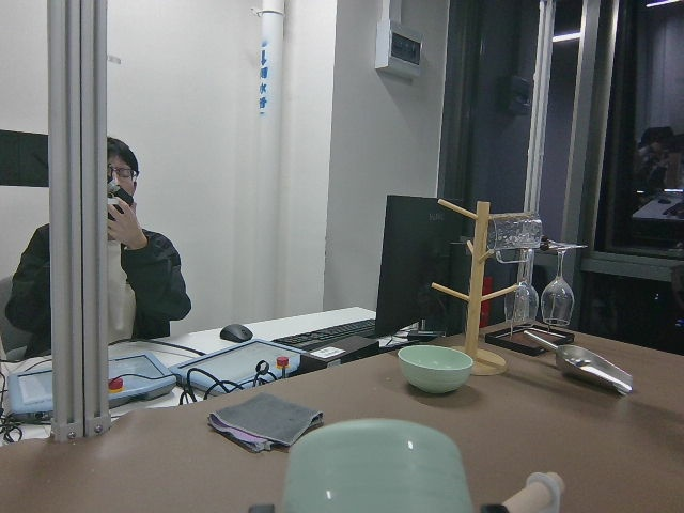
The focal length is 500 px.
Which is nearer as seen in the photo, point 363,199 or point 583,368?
point 583,368

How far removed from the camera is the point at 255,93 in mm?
2761

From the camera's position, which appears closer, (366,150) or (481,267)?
(481,267)

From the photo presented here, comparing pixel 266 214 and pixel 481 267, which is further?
pixel 266 214

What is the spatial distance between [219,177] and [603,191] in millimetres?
2065

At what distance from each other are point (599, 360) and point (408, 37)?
7.286ft

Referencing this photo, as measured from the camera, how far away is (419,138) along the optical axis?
3006 mm

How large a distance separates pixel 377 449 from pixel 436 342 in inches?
42.14

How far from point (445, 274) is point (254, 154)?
1.744 metres

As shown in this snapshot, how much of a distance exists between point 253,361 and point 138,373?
0.861ft

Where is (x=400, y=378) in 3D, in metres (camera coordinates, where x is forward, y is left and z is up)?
(0.941, -0.109, -0.226)

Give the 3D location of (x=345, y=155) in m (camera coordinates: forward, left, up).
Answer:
(2.598, -0.017, 0.543)

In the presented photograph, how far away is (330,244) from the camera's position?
2.615 meters

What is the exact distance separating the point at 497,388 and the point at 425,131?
2.366 m

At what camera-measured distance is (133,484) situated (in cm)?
56.0

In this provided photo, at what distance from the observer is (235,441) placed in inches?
26.44

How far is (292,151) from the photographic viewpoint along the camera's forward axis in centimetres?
269.1

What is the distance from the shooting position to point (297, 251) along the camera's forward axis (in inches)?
107.31

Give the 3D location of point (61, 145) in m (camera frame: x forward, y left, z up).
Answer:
(0.602, 0.341, 0.138)

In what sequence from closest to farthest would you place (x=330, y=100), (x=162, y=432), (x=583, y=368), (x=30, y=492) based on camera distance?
(x=30, y=492) → (x=162, y=432) → (x=583, y=368) → (x=330, y=100)

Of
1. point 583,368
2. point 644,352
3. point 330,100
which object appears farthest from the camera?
point 330,100

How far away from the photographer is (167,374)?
1.093 metres

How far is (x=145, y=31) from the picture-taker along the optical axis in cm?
237.3
